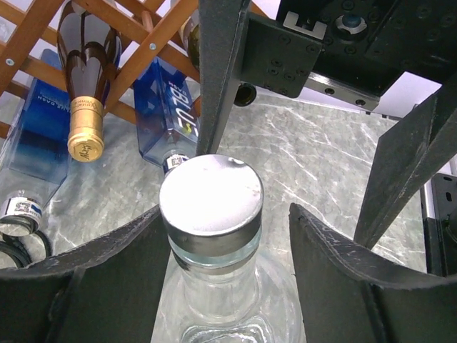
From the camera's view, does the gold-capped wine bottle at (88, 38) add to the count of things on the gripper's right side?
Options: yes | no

no

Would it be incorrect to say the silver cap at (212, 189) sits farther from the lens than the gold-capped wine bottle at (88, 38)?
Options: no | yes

yes

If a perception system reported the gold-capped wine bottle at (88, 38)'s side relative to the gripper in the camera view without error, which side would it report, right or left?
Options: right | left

left

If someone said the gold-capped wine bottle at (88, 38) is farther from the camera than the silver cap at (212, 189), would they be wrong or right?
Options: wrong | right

right

